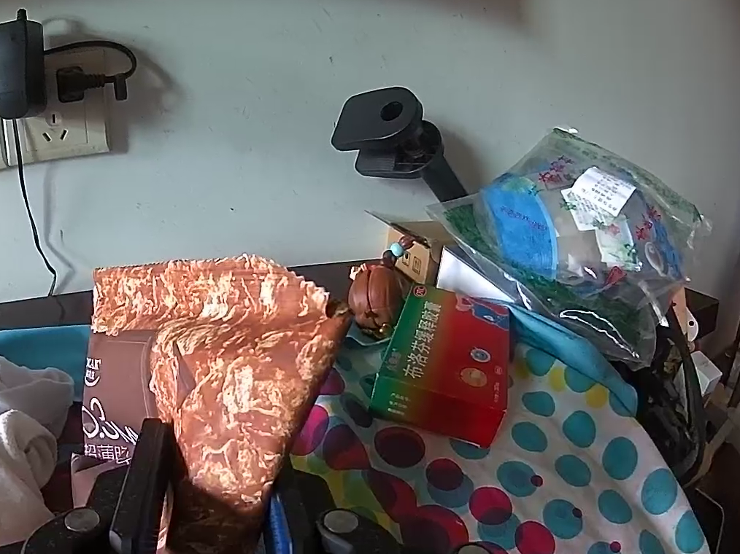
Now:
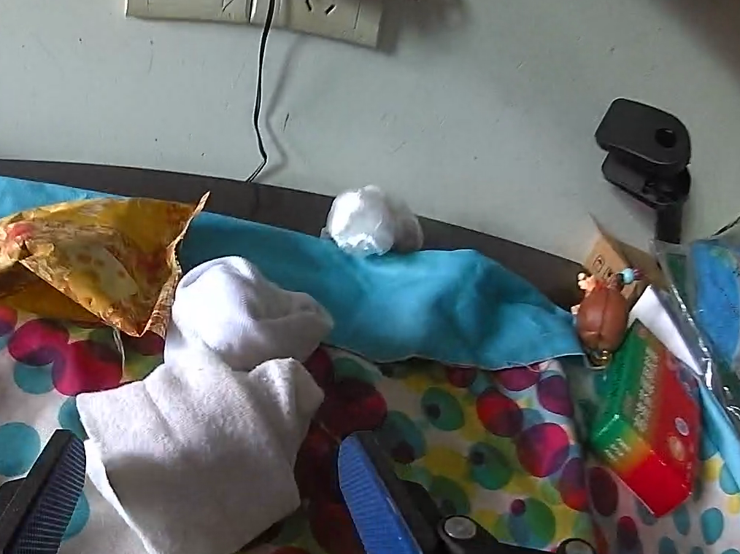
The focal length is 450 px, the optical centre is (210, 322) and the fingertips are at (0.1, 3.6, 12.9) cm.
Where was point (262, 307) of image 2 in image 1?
[2, 382]
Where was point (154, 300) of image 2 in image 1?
out of view
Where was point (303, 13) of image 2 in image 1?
[44, 145]
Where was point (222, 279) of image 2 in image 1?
out of view
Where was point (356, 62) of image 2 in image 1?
[99, 168]
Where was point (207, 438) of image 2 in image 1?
out of view
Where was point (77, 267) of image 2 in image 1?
out of view
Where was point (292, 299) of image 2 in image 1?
[33, 372]
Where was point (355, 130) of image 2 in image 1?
[118, 225]
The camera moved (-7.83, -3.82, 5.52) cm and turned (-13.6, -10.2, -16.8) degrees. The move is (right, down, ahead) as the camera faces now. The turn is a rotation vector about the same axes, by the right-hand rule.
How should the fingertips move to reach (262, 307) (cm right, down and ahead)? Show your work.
Same point in image 1: (2, 382)
Lens distortion: too large to triangulate
Estimated depth: about 15.4 cm
Right of the camera = (x - centre x) * depth / focal length = (262 - 210) * 15.4 / 450 = 1.8 cm
Down from the camera = (y - centre y) * depth / focal length = (307 - 322) * 15.4 / 450 = -0.5 cm
Offset = (right, down, depth) - fingertips = (1.8, -0.5, 15.4) - (0.1, 3.6, 12.9) = (1.7, -4.1, 2.5) cm
If I closed now, would that point be between the fingertips? no
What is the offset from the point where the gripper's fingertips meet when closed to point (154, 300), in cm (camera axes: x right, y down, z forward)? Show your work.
Same point in image 1: out of view, so can't triangulate
Estimated depth: about 18.1 cm
Right of the camera = (x - centre x) * depth / focal length = (154 - 210) * 18.1 / 450 = -2.3 cm
Down from the camera = (y - centre y) * depth / focal length = (300 - 322) * 18.1 / 450 = -0.9 cm
Offset = (right, down, depth) - fingertips = (-2.3, -0.9, 18.1) - (0.1, 3.6, 12.9) = (-2.4, -4.5, 5.2) cm
If I closed now, would that point be between the fingertips? no
